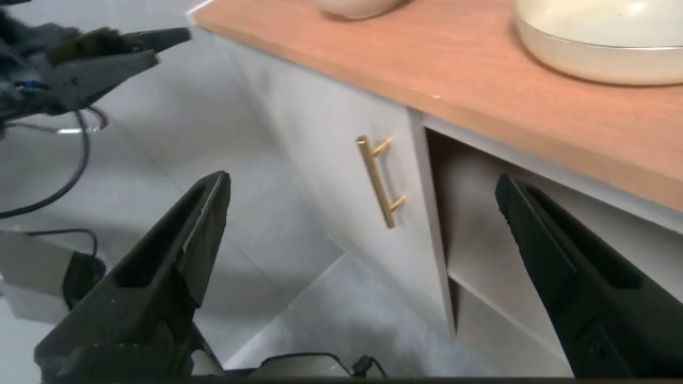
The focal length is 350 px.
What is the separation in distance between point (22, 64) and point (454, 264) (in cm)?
56.7

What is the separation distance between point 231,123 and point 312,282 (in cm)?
59.0

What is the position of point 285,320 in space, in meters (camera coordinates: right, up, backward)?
(-0.161, -0.383, -1.029)

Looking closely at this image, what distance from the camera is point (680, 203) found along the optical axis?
0.149 m

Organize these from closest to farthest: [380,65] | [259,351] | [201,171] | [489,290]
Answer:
[380,65] < [489,290] < [201,171] < [259,351]

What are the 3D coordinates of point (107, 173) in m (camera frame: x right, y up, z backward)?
(-0.393, 0.030, -0.585)

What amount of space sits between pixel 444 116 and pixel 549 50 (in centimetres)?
6.8

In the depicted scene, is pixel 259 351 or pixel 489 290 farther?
pixel 259 351

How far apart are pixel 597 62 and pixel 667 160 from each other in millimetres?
62

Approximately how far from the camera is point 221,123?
2.141ft

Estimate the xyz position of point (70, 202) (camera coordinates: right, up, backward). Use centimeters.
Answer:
(-44.8, -1.8, -57.6)

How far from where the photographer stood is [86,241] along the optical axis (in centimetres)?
62.2

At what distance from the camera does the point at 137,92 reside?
21.54 inches

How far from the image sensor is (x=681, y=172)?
148 mm

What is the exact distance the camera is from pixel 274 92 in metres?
0.497

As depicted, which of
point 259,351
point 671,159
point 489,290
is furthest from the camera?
point 259,351

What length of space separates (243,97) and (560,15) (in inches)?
20.86

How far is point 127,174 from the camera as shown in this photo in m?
0.605

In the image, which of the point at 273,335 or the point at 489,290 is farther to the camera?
the point at 273,335

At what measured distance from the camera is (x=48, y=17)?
1.494 ft

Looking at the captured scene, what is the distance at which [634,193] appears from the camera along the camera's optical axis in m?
0.162

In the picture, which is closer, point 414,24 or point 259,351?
point 414,24

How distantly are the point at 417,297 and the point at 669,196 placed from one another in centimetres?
62.7
